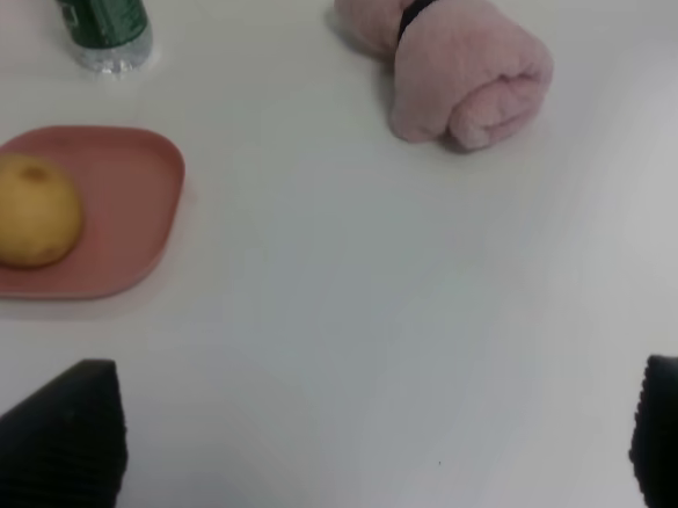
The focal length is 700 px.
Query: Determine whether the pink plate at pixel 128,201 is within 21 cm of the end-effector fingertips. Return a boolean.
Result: false
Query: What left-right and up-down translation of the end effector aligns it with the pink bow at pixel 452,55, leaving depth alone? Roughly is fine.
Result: To point right at the pink bow at pixel 452,55, I need to shift 6 cm to the right and 0 cm up.
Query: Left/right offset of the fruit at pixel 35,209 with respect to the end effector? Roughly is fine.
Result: Seen from the wrist camera, the fruit at pixel 35,209 is offset from the fingertips by 19 cm to the left.
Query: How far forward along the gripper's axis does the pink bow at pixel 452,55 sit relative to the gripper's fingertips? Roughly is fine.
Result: The pink bow at pixel 452,55 lies ahead of the gripper tips, along the gripper axis, by 37 cm.
